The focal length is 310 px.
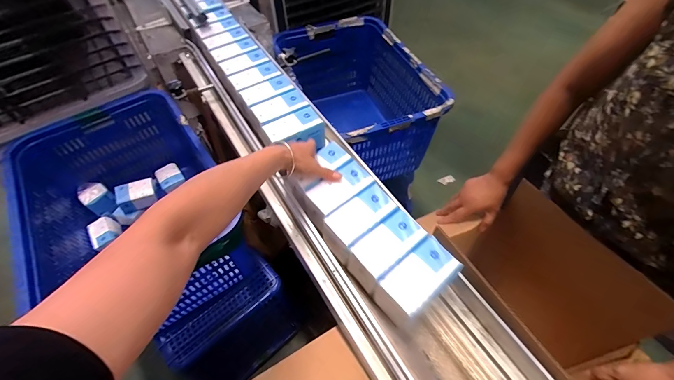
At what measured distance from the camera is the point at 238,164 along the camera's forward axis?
417 millimetres

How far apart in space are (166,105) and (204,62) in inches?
13.50

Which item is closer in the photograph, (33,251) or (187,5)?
(33,251)

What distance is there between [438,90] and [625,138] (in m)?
0.708

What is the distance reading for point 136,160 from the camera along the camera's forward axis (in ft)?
4.086

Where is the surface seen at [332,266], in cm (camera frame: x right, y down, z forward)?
(-0.8, 12.8, 52.8)

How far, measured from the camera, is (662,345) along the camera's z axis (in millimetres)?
532

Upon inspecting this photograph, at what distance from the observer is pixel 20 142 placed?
978 millimetres

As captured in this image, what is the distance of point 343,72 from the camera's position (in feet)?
5.214

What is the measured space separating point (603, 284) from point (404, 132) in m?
0.641

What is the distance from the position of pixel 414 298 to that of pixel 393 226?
0.116 meters

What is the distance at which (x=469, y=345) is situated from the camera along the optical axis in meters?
0.485

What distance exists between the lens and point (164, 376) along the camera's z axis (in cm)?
112.5

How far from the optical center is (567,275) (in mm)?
700

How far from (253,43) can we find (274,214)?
505 millimetres

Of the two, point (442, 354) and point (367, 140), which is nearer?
point (442, 354)

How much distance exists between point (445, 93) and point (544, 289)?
2.201 ft

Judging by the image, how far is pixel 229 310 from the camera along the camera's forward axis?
1016 millimetres

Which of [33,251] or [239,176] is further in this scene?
[33,251]

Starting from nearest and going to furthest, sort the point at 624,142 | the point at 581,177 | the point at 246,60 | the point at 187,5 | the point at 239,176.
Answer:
the point at 239,176 → the point at 624,142 → the point at 581,177 → the point at 246,60 → the point at 187,5

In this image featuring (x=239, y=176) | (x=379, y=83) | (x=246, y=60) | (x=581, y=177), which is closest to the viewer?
(x=239, y=176)

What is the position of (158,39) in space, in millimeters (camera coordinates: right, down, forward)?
(-638, -537, 1121)

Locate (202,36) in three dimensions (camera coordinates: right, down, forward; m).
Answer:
(-0.391, -0.446, 0.911)
